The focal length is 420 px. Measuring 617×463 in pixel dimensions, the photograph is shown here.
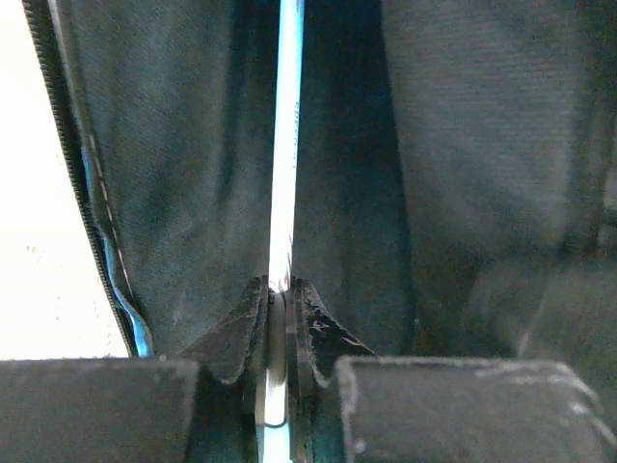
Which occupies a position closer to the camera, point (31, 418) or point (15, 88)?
point (31, 418)

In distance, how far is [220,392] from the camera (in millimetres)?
42

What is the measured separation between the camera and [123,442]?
0.03 metres

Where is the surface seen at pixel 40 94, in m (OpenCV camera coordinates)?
(-0.146, -0.075, 0.217)

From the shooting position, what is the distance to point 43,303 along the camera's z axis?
210 mm

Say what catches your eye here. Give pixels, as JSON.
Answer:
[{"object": "racket bag", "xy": [187, 174]}]

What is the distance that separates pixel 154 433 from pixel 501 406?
0.03m

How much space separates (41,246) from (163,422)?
224 mm

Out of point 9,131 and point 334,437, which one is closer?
point 334,437

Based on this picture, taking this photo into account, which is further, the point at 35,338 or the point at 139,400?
the point at 35,338

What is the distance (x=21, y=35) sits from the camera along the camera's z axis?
0.706 feet

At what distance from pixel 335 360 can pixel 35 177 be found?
0.687 feet

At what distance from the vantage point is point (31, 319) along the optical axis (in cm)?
20.7

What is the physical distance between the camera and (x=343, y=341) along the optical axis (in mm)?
88

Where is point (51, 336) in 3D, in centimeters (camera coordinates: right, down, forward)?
(-13.6, 5.5, 21.0)

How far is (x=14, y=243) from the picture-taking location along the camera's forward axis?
20.7 cm

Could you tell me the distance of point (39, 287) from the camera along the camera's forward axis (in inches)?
8.26
